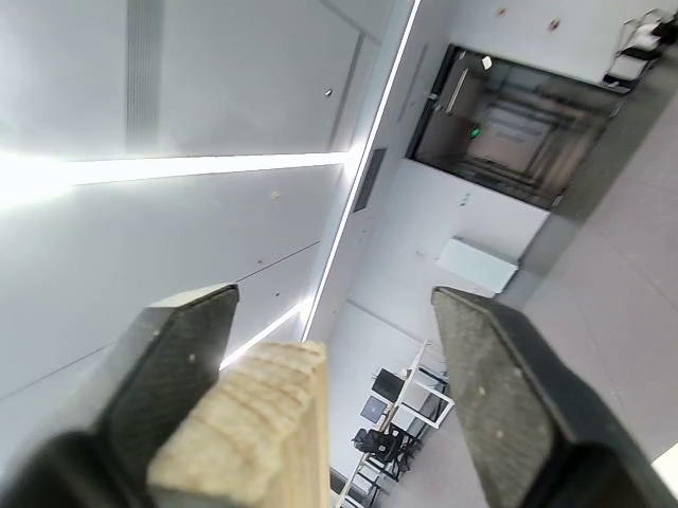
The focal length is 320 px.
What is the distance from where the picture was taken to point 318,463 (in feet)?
0.25

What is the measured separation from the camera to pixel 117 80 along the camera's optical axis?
4.829 feet

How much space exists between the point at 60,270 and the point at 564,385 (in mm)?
2050

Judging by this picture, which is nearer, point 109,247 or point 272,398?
point 272,398

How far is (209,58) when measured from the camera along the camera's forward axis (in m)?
1.79

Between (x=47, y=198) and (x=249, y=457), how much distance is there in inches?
73.70

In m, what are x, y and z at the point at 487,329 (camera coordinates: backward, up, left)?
(-0.073, -0.013, -0.034)

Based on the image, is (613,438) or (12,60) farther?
(12,60)

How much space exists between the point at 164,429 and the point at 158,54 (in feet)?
6.71

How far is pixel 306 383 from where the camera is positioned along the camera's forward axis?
0.252 ft

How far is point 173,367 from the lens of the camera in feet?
0.23

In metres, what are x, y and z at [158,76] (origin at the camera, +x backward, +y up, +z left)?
(-1.615, 0.984, 0.900)

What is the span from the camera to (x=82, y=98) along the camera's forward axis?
1.39 meters

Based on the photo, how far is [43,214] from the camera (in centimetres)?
141.5

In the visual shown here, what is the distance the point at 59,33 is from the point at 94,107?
0.29 metres

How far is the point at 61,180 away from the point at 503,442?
1.91 meters

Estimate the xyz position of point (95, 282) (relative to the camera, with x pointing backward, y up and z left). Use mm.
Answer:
(-1741, -52, 1307)

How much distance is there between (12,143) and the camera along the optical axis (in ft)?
4.06

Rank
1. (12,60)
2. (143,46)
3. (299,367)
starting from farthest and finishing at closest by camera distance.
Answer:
(143,46) > (12,60) > (299,367)

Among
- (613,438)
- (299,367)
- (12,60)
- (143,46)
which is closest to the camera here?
(613,438)

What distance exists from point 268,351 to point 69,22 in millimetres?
1845

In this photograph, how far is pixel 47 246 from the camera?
1475 mm
